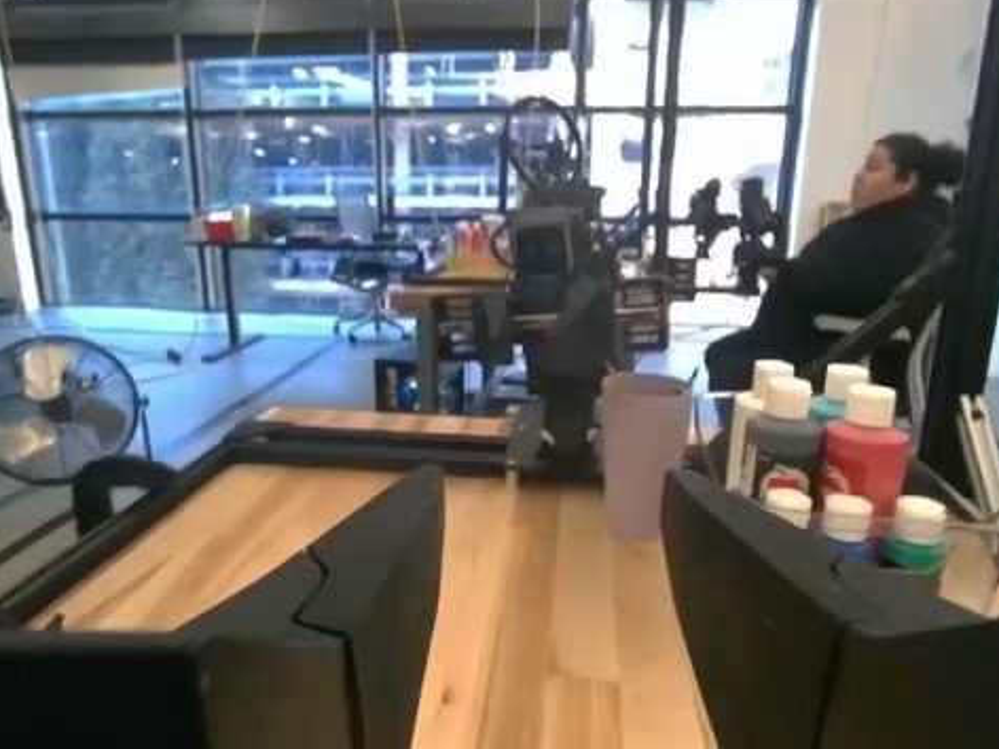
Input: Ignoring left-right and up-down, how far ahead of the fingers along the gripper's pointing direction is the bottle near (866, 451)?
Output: 11.4 in.
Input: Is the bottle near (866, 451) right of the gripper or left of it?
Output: Right.
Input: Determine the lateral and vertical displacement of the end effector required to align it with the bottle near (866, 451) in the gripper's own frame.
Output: Right: 8.8 in / down: 5.4 in.
